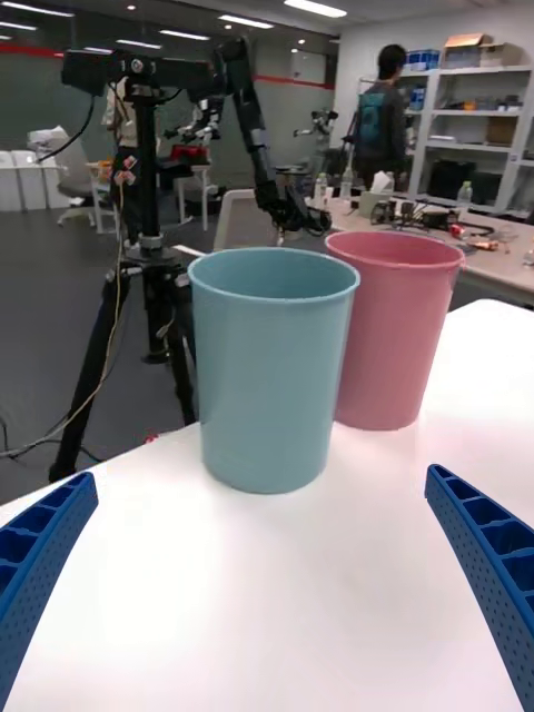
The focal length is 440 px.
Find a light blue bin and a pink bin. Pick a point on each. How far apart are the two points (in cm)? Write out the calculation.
Light blue bin: pixel (273, 373), depth ≈ 38.3 cm
Pink bin: pixel (395, 328), depth ≈ 49.0 cm
Offset across the image ≈ 14.7 cm
Depth offset = 49.0 - 38.3 = 10.7 cm
Distance = √(offset across the image² + depth offset²) = √(14.7² + 10.7²) = 18.2 cm
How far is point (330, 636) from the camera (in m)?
0.329
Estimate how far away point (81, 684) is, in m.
0.298
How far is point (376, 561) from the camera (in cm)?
39.0
